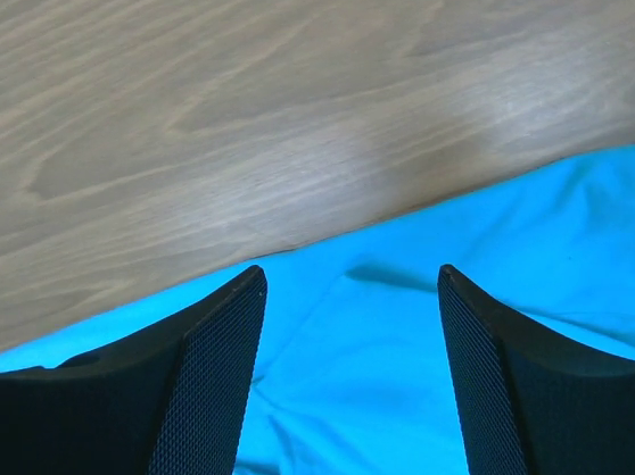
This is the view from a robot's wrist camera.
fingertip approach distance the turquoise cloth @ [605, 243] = 4.4 cm.
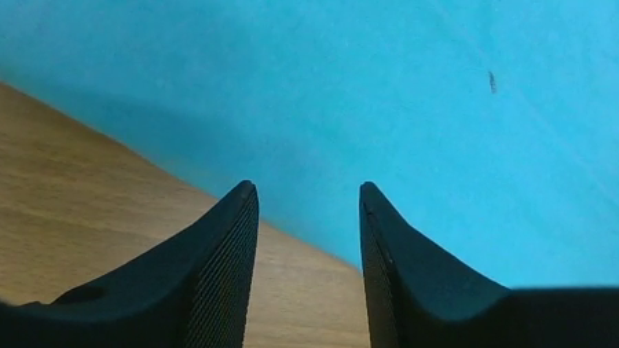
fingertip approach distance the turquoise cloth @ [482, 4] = 11.4 cm.
